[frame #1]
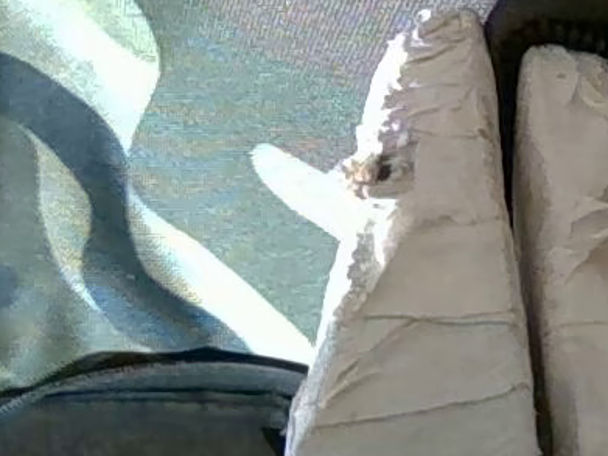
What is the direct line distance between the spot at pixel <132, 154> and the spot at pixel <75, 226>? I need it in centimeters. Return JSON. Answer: {"answer_cm": 3.9}
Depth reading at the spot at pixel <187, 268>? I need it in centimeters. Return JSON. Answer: {"answer_cm": 25.4}
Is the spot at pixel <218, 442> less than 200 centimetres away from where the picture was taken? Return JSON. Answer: {"answer": true}
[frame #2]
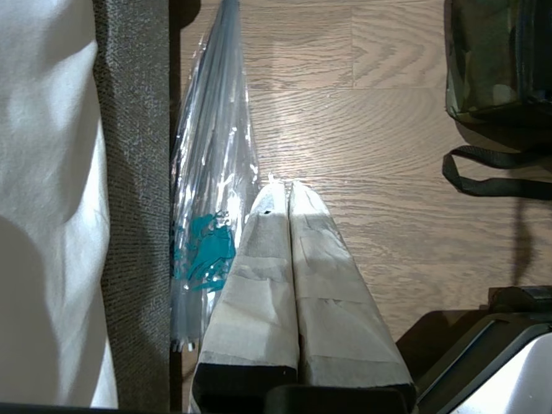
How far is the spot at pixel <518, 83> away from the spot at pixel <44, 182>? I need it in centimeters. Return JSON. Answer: {"answer_cm": 48.9}
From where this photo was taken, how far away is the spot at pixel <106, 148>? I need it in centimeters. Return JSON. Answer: {"answer_cm": 29.6}
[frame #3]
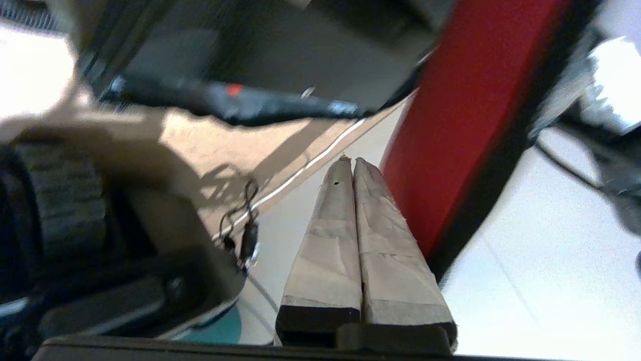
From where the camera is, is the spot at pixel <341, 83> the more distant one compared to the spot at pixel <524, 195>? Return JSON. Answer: {"answer": false}
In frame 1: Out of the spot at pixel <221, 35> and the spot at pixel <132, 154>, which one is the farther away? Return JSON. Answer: {"answer": "spot at pixel <132, 154>"}
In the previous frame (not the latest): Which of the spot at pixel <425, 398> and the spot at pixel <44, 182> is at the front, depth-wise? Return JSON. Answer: {"answer": "spot at pixel <44, 182>"}
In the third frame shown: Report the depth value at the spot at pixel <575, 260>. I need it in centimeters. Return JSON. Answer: {"answer_cm": 64.8}
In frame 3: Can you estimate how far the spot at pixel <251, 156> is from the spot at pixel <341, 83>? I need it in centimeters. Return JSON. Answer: {"answer_cm": 44.9}
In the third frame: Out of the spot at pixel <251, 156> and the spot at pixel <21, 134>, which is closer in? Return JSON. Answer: {"answer": "spot at pixel <21, 134>"}
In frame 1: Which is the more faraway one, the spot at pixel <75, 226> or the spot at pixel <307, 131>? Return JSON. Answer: {"answer": "spot at pixel <75, 226>"}
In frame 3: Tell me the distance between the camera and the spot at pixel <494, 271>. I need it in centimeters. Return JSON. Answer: {"answer_cm": 71.7}
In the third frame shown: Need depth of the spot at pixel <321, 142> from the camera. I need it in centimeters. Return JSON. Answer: {"answer_cm": 81.9}
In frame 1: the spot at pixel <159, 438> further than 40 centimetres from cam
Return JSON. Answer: {"answer": true}
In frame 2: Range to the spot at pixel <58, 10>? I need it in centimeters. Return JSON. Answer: {"answer_cm": 22.8}
